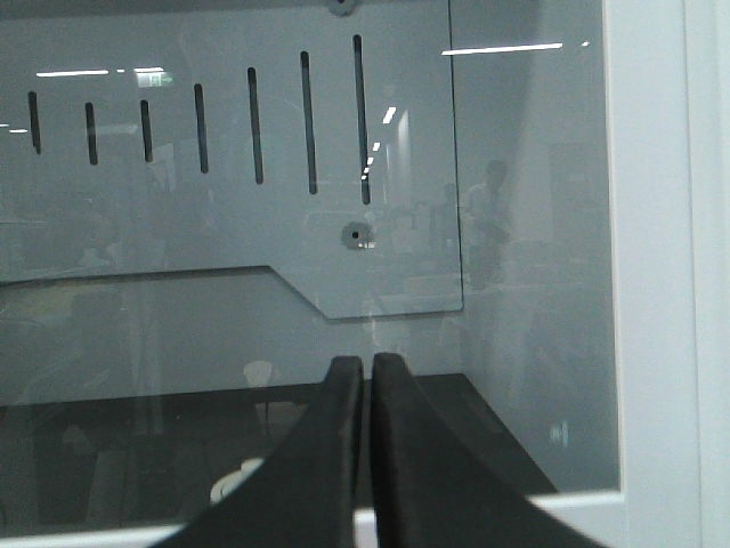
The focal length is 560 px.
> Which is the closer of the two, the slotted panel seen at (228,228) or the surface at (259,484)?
The surface at (259,484) is closer to the camera.
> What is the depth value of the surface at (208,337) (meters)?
The depth is 0.976 m.
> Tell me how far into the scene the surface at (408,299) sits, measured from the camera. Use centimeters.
I'd estimate 92.3 cm.
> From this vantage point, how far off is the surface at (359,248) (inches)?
Close to 35.8 in.
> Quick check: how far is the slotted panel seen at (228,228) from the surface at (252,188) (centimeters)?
Roughly 16.7 cm in a straight line.
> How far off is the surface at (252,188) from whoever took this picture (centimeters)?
It's 105.8 cm away.
